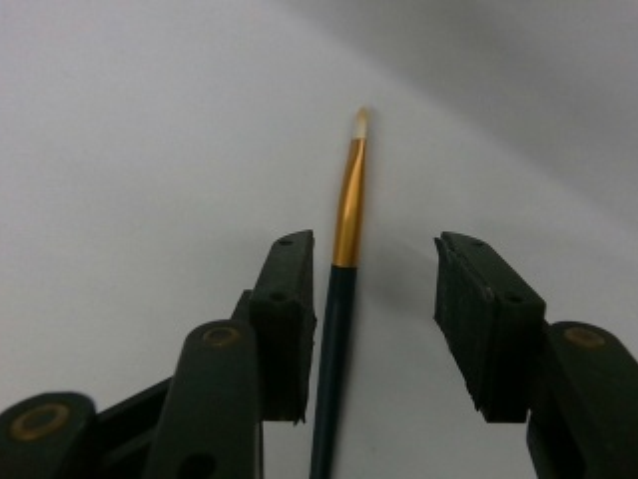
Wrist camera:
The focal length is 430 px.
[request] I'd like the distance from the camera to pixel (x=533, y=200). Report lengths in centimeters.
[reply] Estimated at 11.8 centimeters.
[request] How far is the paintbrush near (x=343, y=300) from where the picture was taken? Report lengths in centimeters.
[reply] Its depth is about 12.3 centimeters.
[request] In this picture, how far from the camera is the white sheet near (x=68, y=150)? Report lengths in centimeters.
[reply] The white sheet near (x=68, y=150) sits about 12.9 centimeters away.
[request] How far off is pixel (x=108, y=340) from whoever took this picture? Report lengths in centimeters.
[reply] About 13.6 centimeters from the camera.
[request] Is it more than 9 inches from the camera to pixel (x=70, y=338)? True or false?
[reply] false
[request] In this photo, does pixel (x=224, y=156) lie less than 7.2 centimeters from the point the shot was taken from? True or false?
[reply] false
